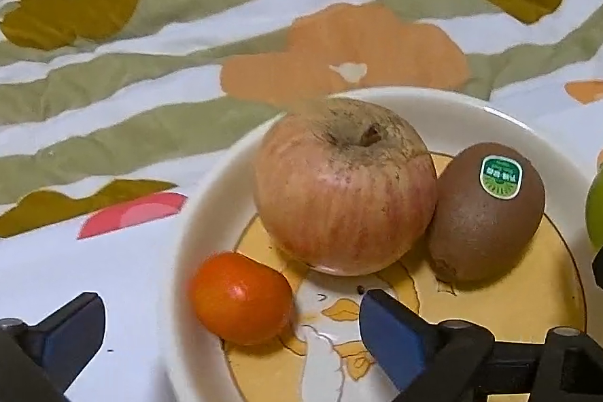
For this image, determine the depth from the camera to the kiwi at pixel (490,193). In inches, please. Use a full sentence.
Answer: In this image, the depth of the kiwi at pixel (490,193) is roughly 7.1 in.
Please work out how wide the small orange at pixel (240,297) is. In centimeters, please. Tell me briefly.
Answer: The small orange at pixel (240,297) is roughly 3.9 cm across.
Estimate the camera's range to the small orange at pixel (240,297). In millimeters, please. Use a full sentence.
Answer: Along the camera's viewing axis, the small orange at pixel (240,297) is 177 mm out.
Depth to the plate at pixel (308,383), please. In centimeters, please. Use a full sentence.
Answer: From where the picture was taken, the plate at pixel (308,383) is about 18.5 cm away.
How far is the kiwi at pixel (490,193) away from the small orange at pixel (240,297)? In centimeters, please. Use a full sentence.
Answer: The 3D distance between the kiwi at pixel (490,193) and the small orange at pixel (240,297) comes to 10.5 cm.
